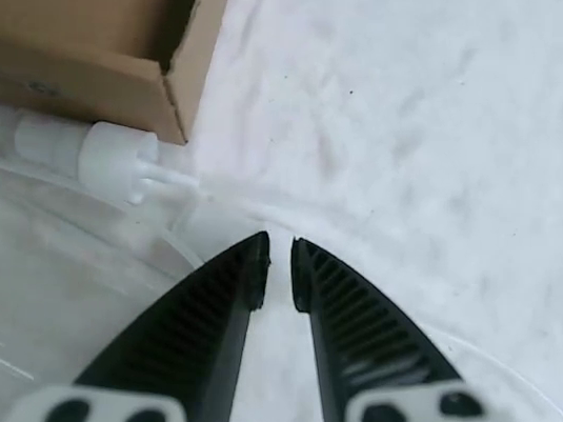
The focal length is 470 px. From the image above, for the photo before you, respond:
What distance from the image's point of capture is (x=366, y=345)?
97mm

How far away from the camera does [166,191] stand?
0.557ft

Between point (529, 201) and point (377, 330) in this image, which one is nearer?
point (377, 330)

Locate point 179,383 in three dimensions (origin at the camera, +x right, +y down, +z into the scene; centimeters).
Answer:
(-1.8, 3.1, 8.7)

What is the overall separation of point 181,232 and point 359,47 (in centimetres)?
10.1

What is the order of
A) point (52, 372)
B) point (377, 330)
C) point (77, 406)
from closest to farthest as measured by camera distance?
1. point (77, 406)
2. point (377, 330)
3. point (52, 372)

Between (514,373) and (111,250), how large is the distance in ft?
0.476

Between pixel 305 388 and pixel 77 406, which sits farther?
pixel 305 388

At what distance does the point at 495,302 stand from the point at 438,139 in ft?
0.210

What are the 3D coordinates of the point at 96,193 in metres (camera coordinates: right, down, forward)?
(-0.062, -0.006, 0.164)

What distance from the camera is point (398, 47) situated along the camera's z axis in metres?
0.189

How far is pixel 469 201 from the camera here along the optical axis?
0.176 metres

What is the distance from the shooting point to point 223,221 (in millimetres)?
168

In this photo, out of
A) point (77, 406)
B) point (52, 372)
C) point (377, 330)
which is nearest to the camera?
point (77, 406)

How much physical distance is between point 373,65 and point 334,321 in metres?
0.119

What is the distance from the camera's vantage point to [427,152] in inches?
7.06

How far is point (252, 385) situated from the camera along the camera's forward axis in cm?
15.7

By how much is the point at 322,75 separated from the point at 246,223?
66 millimetres

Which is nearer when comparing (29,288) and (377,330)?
(377,330)

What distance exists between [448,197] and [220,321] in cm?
10.7

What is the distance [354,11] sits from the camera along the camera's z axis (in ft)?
0.632

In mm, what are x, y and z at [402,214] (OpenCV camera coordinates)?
(45, 1, 173)

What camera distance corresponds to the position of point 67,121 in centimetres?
16.5
